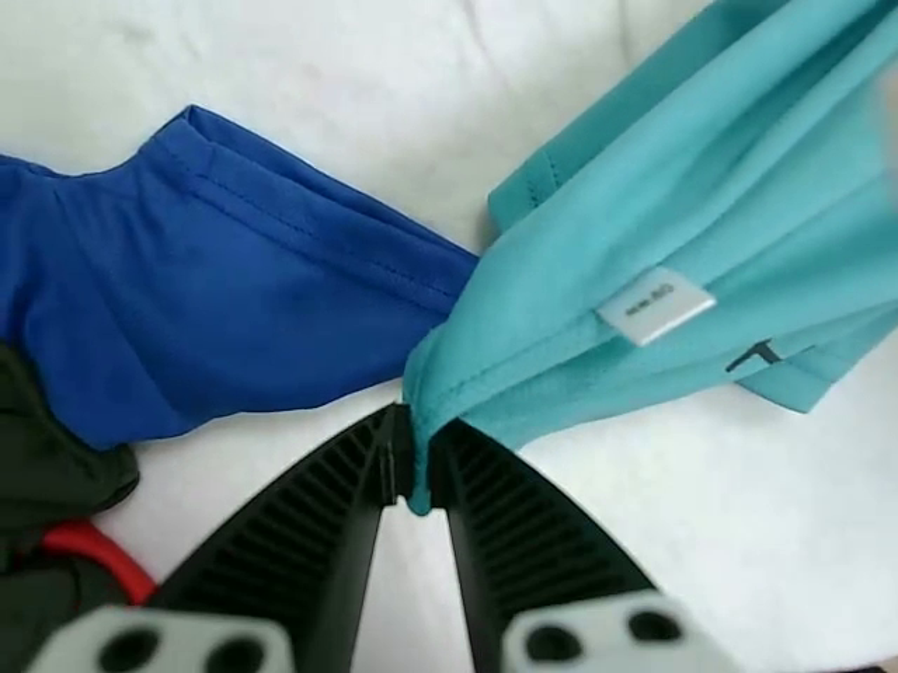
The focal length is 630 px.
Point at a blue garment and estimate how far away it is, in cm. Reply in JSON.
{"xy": [206, 279], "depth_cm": 18.4}
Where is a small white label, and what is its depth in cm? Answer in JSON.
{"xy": [660, 300], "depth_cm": 12.9}
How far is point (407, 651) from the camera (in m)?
0.217
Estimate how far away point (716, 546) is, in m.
0.192
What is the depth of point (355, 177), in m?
0.183
